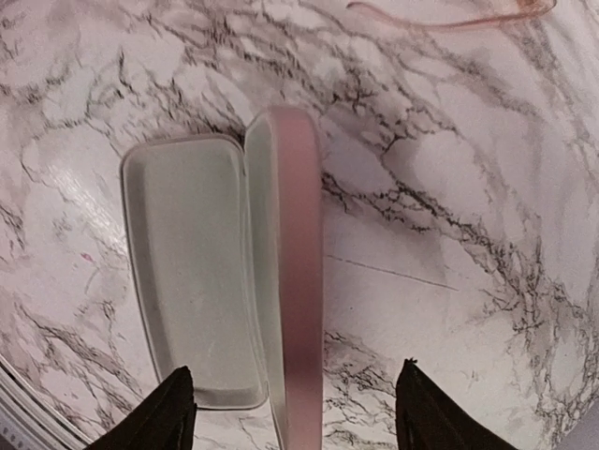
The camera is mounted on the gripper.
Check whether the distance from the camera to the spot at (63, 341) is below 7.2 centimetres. No
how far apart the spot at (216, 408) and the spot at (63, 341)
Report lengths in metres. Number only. 0.119
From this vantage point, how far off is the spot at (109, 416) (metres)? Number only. 0.190
